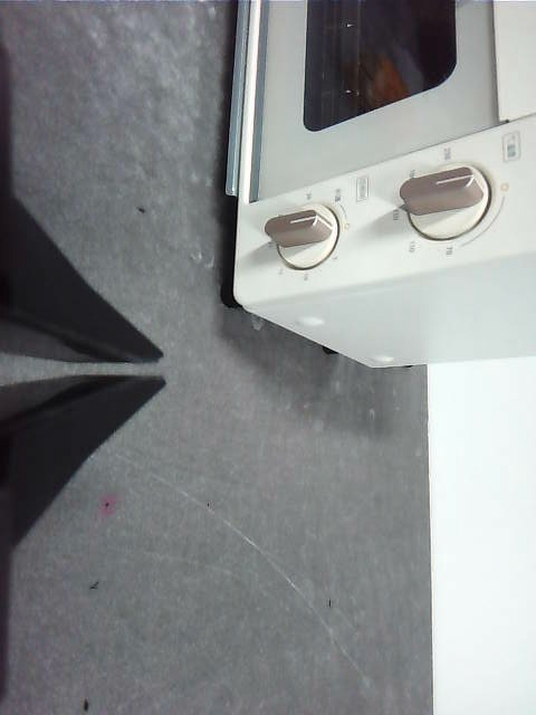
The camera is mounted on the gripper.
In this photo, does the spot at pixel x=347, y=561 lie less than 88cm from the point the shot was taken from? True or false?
true

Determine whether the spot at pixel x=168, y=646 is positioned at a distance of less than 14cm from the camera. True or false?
false

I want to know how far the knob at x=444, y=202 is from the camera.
22.6cm

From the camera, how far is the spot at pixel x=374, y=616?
50.7cm

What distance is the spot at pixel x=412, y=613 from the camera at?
59.6cm

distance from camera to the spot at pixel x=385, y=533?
54.5cm

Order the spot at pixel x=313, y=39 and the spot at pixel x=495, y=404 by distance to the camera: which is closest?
the spot at pixel x=313, y=39

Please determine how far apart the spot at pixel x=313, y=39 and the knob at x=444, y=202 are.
16.1cm

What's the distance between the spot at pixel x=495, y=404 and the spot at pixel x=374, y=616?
31.0cm

